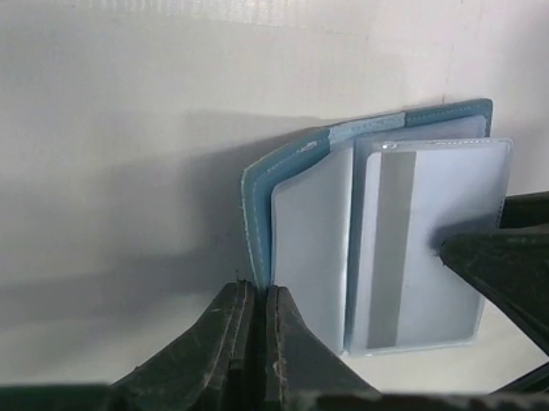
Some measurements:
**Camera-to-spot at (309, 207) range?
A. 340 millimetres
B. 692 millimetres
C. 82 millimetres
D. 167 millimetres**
D.

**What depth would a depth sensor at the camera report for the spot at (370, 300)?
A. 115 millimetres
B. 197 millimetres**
B.

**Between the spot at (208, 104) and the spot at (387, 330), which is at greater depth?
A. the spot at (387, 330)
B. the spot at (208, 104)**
A.

